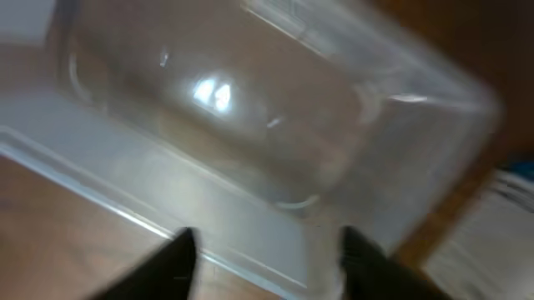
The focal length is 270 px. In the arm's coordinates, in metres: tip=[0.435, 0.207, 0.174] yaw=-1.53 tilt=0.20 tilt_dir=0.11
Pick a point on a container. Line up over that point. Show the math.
Container: at (259, 121)
Going straight down, the gripper lands at: (268, 141)
Error right in the picture ≈ -0.009 m
Error up in the picture ≈ 0.020 m
Picture right, in the arm's axes = (cos(yaw), sin(yaw)) = (cos(-1.53), sin(-1.53)) = (0.041, -0.999)
Picture up, in the arm's axes = (-sin(yaw), cos(yaw)) = (0.999, 0.041)
Move = error right × picture right + error up × picture up = -0.009 × (0.041, -0.999) + 0.020 × (0.999, 0.041) = (0.020, 0.010) m
New position = tip + move = (0.435, 0.207) + (0.020, 0.010) = (0.455, 0.217) m
Distance to move = √(0.020² + 0.010²) = 0.022 m
Lined up before the move (within 0.02 m)? 0.022 ≥ 0.02, so no
